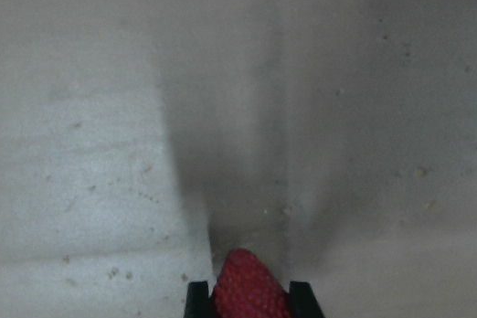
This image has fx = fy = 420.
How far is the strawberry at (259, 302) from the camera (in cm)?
14.4
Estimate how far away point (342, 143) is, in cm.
15.6
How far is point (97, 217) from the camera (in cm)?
16.2
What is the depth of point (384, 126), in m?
0.15
